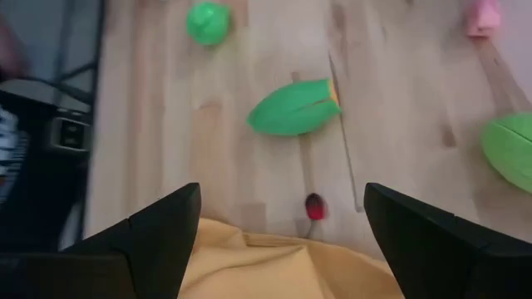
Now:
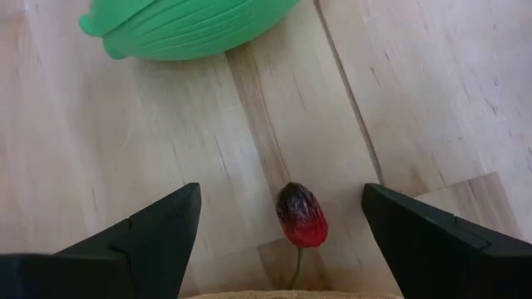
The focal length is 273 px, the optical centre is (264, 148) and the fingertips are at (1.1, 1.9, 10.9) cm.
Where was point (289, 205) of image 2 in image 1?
[310, 201]
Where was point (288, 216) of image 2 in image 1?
[308, 205]
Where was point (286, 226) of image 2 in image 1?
[307, 210]
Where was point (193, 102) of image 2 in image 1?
[281, 154]
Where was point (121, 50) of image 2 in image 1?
[258, 130]
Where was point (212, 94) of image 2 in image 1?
[289, 152]
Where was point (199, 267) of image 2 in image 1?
[269, 224]
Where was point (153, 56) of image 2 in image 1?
[270, 135]
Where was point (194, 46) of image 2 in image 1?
[286, 130]
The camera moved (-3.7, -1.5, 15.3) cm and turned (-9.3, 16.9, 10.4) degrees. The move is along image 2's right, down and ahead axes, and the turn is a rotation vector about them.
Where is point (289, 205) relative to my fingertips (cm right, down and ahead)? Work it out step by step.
In image 1: (310, 201)
Lens distortion: small
Corrected for the turn = (310, 201) rotated by (9.3, -16.9, -10.4) degrees = (234, 154)
Shift in x = 234 − 289 = -55 px
Pixels from centre = 234 − 264 = -30 px
Depth = (focal length × move right − pixels from centre × move ahead) / shift = (273 × (-3.7) − (-30) × 15.3) / (-55) = (-1010.1 − (-459)) / (-55) = -551.1 / (-55) = 10.0 cm
Right of the camera = (x − centre x) × depth / focal length = (289 − 264) × 10.0 / 273 = 0.9 cm
Down from the camera = (y − centre y) × depth / focal length = (205 − 148) × 10.0 / 273 = 2.1 cm
From the fingertips = (right, down, depth) − fingertips = (0.9, 2.1, 10.0) − (1.1, 1.9, 10.9) = (-0.2, 0.2, -0.9) cm
Would the fingertips close on that exact spot? yes
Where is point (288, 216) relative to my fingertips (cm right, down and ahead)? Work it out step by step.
In image 1: (308, 205)
Lens distortion: small
Corrected for the turn = (308, 205) rotated by (9.3, -16.9, -10.4) degrees = (232, 158)
Shift in y = 158 − 216 = -58 px
Pixels from centre = 158 − 148 = 10 px
Depth = (focal length × move down − pixels from centre × move ahead) / shift = (273 × (-1.5) − 10 × 15.3) / (-58) = (-409.5 − 153) / (-58) = -562.5 / (-58) = 9.7 cm
Right of the camera = (x − centre x) × depth / focal length = (288 − 264) × 9.7 / 273 = 0.9 cm
Down from the camera = (y − centre y) × depth / focal length = (216 − 148) × 9.7 / 273 = 2.4 cm
From the fingertips = (right, down, depth) − fingertips = (0.9, 2.4, 9.7) − (1.1, 1.9, 10.9) = (-0.2, 0.5, -1.2) cm
Would the fingertips close on that exact spot? yes
